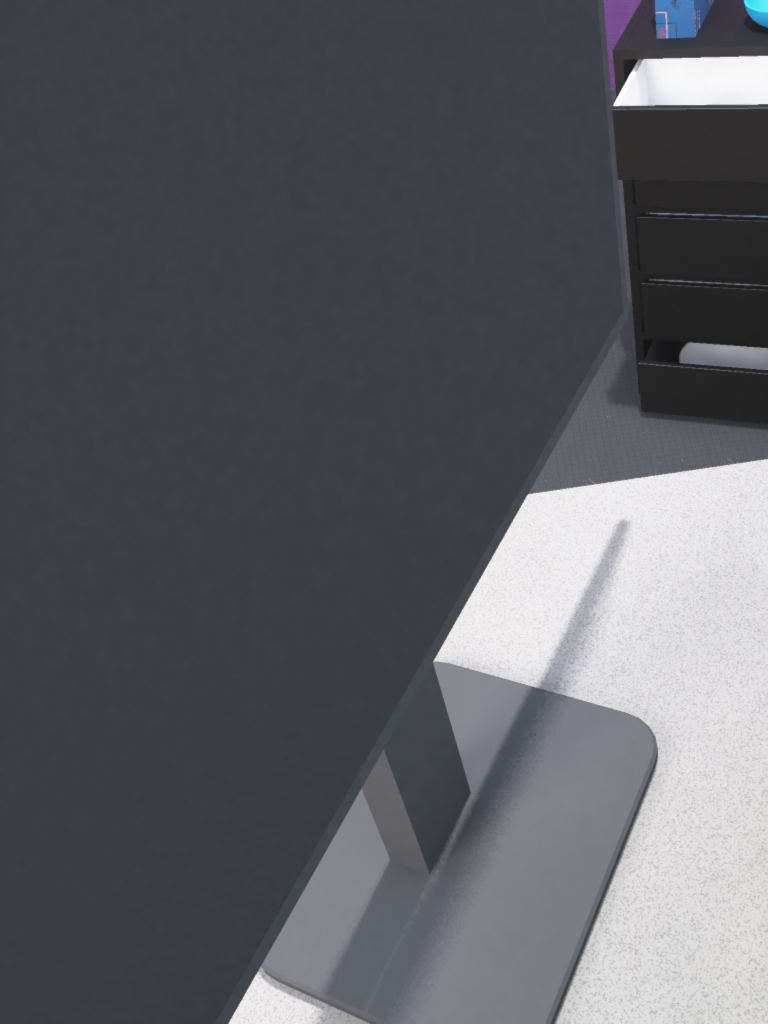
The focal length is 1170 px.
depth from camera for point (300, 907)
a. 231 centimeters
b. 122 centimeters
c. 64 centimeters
c
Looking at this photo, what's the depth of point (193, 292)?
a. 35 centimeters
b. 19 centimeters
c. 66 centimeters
a
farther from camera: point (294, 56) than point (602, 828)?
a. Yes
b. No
b
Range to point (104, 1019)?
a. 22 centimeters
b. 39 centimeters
b
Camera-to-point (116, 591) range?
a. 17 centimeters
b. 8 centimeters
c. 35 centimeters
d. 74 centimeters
c
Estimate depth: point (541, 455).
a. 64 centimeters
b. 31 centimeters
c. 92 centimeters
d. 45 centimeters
a
